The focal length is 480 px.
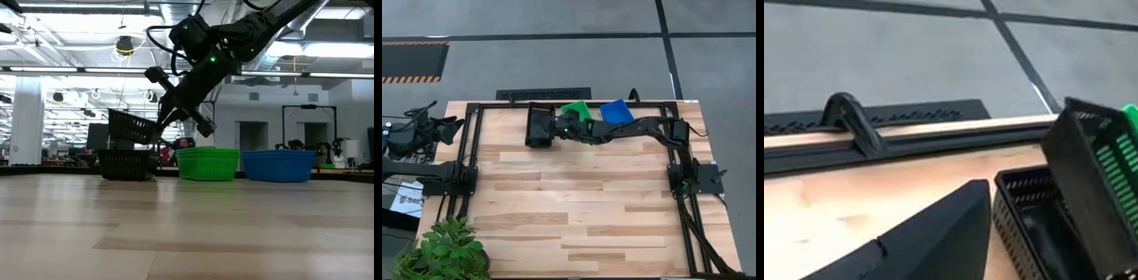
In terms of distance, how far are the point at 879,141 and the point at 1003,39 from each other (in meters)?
1.880

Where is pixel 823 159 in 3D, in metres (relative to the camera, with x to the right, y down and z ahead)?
(-0.111, 0.017, 0.468)

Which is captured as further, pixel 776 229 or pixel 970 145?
pixel 970 145

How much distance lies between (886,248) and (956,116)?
899 millimetres

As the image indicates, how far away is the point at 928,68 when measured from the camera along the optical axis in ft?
6.371

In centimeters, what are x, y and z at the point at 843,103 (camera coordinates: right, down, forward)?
(-9.8, -3.6, 48.9)

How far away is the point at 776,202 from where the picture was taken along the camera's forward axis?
1.439 ft

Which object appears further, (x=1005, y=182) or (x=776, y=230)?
(x=1005, y=182)

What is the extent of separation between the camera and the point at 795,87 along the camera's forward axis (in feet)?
5.443

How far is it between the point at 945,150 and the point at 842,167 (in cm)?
10.5

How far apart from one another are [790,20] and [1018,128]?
1483 millimetres

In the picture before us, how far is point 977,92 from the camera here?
1947mm

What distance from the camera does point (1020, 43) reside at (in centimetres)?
228.7

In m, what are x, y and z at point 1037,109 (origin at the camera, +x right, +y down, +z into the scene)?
(0.373, -0.132, 2.021)

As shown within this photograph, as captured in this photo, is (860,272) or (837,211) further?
(837,211)

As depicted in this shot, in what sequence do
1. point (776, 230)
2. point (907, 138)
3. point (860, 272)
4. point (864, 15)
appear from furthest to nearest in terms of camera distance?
point (864, 15) > point (907, 138) > point (776, 230) > point (860, 272)

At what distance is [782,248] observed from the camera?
41.5 cm

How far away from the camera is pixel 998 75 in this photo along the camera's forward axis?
6.781 ft

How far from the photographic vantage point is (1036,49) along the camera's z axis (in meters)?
2.310

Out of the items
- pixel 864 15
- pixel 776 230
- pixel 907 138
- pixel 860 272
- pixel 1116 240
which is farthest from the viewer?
pixel 864 15

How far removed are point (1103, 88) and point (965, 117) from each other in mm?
1548

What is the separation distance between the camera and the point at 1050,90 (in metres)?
2.140

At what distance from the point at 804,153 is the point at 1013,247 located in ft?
0.681
